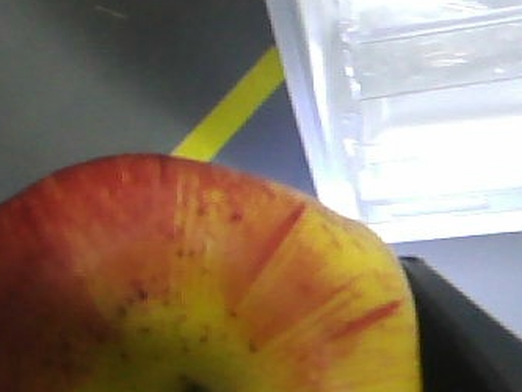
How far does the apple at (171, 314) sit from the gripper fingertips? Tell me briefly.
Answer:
approx 36 mm
